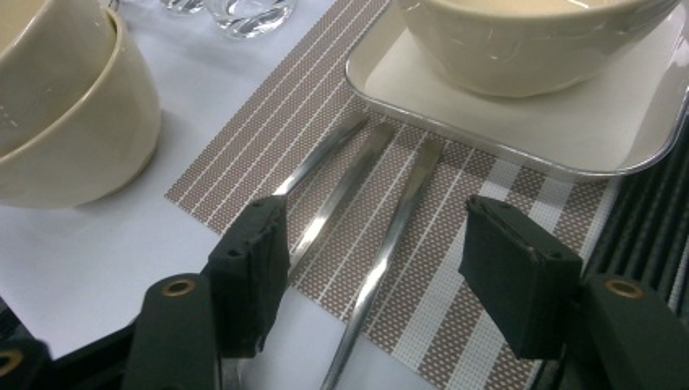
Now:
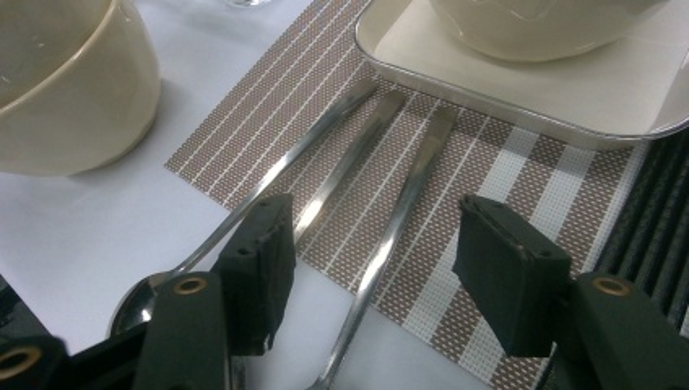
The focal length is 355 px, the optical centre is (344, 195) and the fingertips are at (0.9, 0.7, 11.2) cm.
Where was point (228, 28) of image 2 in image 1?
[225, 60]
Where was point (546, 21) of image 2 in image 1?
[521, 65]
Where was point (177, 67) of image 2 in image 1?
[177, 98]
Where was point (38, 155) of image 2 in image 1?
[45, 190]
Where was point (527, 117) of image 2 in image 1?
[508, 151]
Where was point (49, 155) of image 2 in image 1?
[56, 190]
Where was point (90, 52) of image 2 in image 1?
[95, 94]
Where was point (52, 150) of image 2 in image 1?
[59, 185]
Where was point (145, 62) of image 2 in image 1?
[146, 97]
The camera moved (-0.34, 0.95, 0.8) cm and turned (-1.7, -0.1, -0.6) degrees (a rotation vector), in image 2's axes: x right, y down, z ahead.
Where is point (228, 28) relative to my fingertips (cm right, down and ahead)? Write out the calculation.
Match in image 1: (225, 60)
Lens distortion: small
Corrected for the turn = (225, 60) rotated by (1.7, 0.1, 0.6) degrees = (226, 47)
Shift in y = 47 − 28 = 19 px
Pixels from centre = 47 − 195 = -148 px
Depth = (focal length × move down − pixels from centre × move ahead) / shift = (355 × 0.95 − (-148) × 0.8) / 19 = (337.25 − (-118.4)) / 19 = 455.65 / 19 = 24.0 cm
Right of the camera = (x − centre x) × depth / focal length = (228 − 344) × 24.0 / 355 = -7.8 cm
Down from the camera = (y − centre y) × depth / focal length = (28 − 195) × 24.0 / 355 = -11.3 cm
From the fingertips = (right, down, depth) − fingertips = (-7.8, -11.3, 24.0) − (0.9, 0.7, 11.2) = (-8.7, -12.0, 12.8) cm
If I closed now, would that point be between the fingertips? no
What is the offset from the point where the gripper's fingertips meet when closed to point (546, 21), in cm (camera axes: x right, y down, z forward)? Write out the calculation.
Match in image 1: (521, 65)
Lens distortion: small
Corrected for the turn = (521, 65) rotated by (1.7, 0.1, 0.6) degrees = (525, 55)
Shift in y = 55 − 21 = 34 px
Pixels from centre = 55 − 195 = -140 px
Depth = (focal length × move down − pixels from centre × move ahead) / shift = (355 × 0.95 − (-140) × 0.8) / 34 = (337.25 − (-112)) / 34 = 449.25 / 34 = 13.2 cm
Right of the camera = (x − centre x) × depth / focal length = (546 − 344) × 13.2 / 355 = 7.5 cm
Down from the camera = (y − centre y) × depth / focal length = (21 − 195) × 13.2 / 355 = -6.5 cm
From the fingertips = (right, down, depth) − fingertips = (7.5, -6.5, 13.2) − (0.9, 0.7, 11.2) = (6.6, -7.2, 2.0) cm
If I closed now, would that point be between the fingertips? no
